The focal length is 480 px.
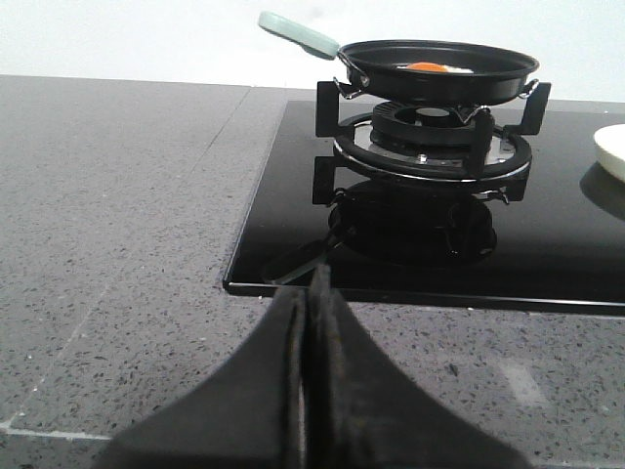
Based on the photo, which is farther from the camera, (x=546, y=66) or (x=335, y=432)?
(x=546, y=66)

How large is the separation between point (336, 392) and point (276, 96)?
0.618 m

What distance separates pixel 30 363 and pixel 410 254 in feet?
0.645

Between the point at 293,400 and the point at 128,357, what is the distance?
0.150 metres

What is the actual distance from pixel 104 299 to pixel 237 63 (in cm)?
52.1

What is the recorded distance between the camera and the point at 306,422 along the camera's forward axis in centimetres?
9.4

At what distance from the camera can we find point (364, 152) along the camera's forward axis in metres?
0.410

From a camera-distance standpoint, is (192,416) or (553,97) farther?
(553,97)

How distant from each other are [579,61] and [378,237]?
0.557m

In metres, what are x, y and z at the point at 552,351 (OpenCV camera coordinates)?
(0.107, 0.062, 0.217)

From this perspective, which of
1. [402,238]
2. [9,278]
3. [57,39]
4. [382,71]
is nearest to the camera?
[9,278]

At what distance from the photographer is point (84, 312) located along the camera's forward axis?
9.02 inches

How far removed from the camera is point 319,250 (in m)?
0.283

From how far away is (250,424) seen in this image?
6.1 centimetres

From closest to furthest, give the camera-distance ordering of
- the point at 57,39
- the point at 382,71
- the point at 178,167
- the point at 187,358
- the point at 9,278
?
1. the point at 187,358
2. the point at 9,278
3. the point at 382,71
4. the point at 178,167
5. the point at 57,39

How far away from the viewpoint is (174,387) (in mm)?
189

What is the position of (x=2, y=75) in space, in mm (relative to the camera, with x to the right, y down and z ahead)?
(-448, -198, 696)

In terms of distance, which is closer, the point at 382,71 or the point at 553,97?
the point at 382,71

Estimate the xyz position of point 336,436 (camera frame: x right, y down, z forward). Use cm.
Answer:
(0.3, 3.0, 6.5)

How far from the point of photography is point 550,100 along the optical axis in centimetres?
70.0

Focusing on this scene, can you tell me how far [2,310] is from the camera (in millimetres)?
228

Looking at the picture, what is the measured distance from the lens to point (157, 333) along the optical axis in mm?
217

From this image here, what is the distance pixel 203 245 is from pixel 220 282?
0.139 feet
